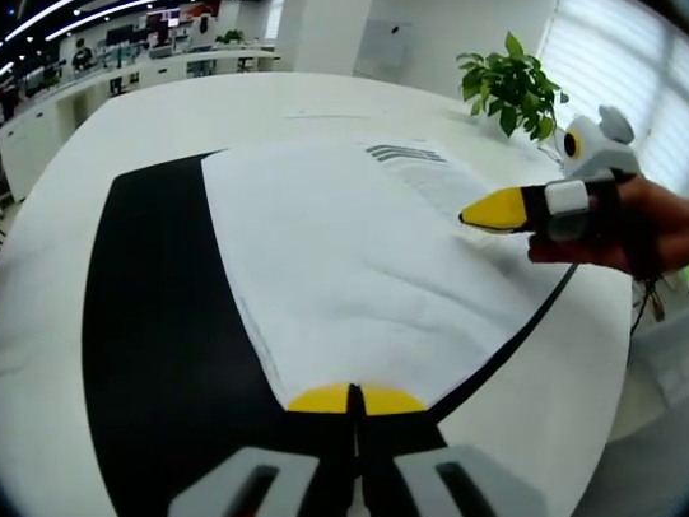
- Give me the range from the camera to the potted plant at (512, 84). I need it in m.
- 0.579 m from the camera.
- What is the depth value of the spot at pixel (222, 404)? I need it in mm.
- 104 mm or so.
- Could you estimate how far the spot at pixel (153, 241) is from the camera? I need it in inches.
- Estimated at 6.4 in.
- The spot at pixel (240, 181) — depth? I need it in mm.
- I'd estimate 229 mm.
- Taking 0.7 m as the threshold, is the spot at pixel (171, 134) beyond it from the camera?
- no
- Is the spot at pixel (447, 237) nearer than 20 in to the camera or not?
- yes
